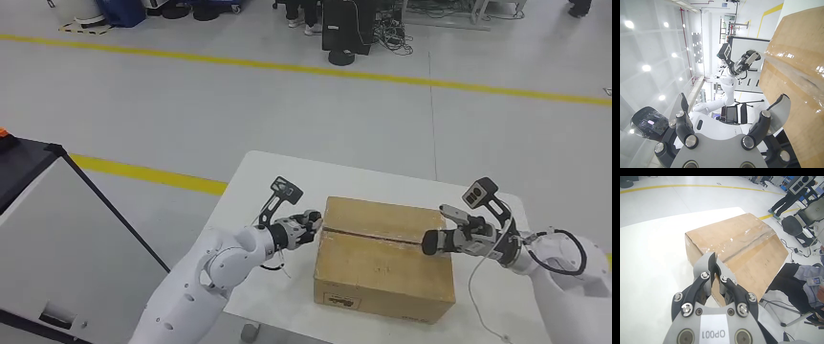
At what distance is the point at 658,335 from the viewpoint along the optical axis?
204mm

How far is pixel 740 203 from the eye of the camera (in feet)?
7.005

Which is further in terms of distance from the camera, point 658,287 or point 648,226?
point 648,226

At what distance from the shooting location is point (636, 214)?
1.006 meters

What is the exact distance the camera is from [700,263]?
0.105m

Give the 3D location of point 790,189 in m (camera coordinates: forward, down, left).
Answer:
(0.195, -0.206, -0.219)

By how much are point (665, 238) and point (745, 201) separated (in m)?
2.800

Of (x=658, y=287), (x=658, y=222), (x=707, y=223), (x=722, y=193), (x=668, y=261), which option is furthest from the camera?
(x=722, y=193)

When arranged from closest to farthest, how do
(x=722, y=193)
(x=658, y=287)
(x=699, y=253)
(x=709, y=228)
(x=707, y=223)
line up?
(x=699, y=253), (x=709, y=228), (x=658, y=287), (x=707, y=223), (x=722, y=193)

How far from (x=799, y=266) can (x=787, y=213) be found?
3.878 meters

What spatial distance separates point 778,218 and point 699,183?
8.701 feet

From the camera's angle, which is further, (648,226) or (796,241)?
(796,241)

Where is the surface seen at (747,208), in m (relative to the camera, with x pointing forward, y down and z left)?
(2.113, -1.435, -0.874)

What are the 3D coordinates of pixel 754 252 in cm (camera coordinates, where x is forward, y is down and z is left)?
(21.8, -1.7, -11.0)

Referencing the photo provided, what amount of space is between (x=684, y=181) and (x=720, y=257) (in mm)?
2603

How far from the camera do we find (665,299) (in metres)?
0.250

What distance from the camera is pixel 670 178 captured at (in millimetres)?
1653

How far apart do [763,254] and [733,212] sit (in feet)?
1.710

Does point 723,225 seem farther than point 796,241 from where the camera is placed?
No

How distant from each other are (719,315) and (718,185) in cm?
312.9

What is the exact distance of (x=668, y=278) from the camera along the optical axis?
0.280 metres

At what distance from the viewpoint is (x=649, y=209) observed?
1106 millimetres

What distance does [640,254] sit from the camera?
28.4 cm
